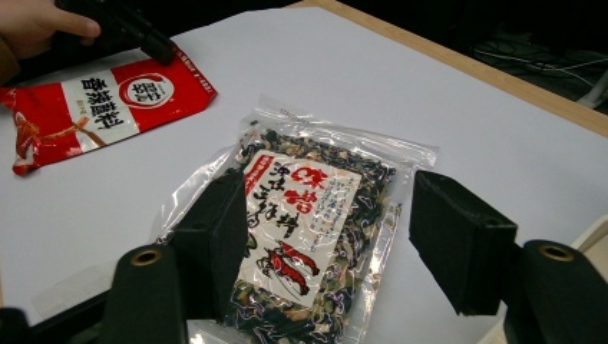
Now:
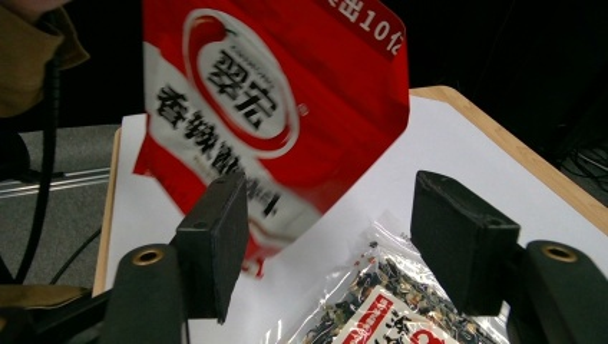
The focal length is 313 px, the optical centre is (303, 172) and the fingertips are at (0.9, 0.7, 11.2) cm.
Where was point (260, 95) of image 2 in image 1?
out of view
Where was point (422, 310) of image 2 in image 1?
[301, 155]
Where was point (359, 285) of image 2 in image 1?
[243, 155]
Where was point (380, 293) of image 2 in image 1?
[262, 153]
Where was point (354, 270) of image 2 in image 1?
[238, 145]
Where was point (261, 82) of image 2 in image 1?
out of view
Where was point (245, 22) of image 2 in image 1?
out of view
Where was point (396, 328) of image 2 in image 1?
[279, 173]
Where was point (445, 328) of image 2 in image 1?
[321, 161]
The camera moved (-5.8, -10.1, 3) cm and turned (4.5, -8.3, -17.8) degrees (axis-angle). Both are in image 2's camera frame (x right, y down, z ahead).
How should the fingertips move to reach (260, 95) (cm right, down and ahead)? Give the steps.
In image 1: out of view, so can't triangulate
Estimated depth: about 15.9 cm
Right of the camera = (x - centre x) * depth / focal length = (260 - 303) * 15.9 / 313 = -2.2 cm
Down from the camera = (y - centre y) * depth / focal length = (95 - 172) * 15.9 / 313 = -3.9 cm
From the fingertips = (right, down, depth) - fingertips = (-2.2, -3.9, 15.9) - (0.9, 0.7, 11.2) = (-3.1, -4.6, 4.7) cm
Is that point where the fingertips would close? no
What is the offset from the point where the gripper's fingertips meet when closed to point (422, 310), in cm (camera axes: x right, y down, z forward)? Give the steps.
In image 1: (301, 155)
Lens distortion: small
Corrected for the turn = (301, 155) rotated by (-4.5, 8.3, 17.8) degrees = (347, 186)
Shift in y = 186 - 310 = -124 px
Pixels from centre = 186 - 172 = 14 px
Depth = (focal length * move down - pixels from centre * move ahead) / shift = (313 * (-10.1) - 14 * 3) / (-124) = (-3161.3 - 42) / (-124) = -3203.3 / (-124) = 25.8 cm
Right of the camera: about 9.9 cm
Down from the camera: about 11.5 cm
From the fingertips = (right, down, depth) - fingertips = (9.9, 11.5, 25.8) - (0.9, 0.7, 11.2) = (9.0, 10.8, 14.6) cm
Is that point where the fingertips would close? no
